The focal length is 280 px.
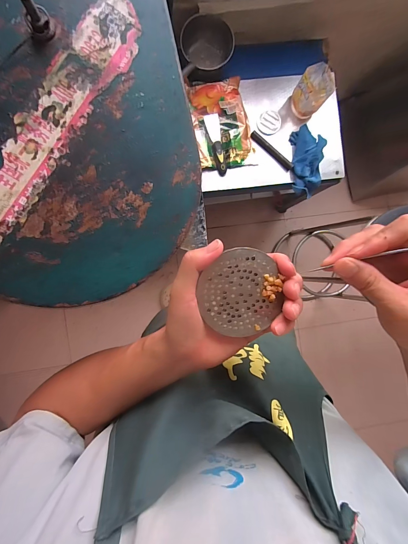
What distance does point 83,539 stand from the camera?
203 millimetres

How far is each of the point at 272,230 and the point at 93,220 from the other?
133.2 centimetres

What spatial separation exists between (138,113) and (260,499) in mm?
384

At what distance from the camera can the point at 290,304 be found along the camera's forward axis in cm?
24.3

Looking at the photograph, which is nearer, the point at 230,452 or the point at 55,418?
the point at 230,452

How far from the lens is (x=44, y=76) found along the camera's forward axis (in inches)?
11.28

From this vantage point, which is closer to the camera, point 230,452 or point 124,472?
point 124,472

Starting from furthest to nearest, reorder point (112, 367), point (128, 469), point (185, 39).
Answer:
point (185, 39), point (112, 367), point (128, 469)

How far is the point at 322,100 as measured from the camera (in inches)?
36.19

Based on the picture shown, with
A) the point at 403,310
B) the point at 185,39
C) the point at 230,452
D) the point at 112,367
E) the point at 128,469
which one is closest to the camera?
the point at 403,310

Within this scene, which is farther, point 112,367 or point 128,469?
point 112,367

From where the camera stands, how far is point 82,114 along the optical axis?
0.965 ft

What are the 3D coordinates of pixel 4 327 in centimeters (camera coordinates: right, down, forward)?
(-101.1, 28.2, 142.1)

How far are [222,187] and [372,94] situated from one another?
939 millimetres

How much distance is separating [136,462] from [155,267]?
0.182 m

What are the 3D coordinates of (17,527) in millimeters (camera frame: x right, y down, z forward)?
(-148, 202, 222)

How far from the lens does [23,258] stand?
11.08 inches

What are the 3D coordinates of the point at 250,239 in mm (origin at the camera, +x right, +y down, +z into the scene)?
(250, -177, 1517)

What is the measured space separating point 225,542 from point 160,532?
4.7 centimetres

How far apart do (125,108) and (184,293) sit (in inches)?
8.29

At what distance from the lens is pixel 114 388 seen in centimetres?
30.6

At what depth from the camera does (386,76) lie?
120.9 cm

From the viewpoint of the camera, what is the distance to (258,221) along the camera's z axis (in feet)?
4.838
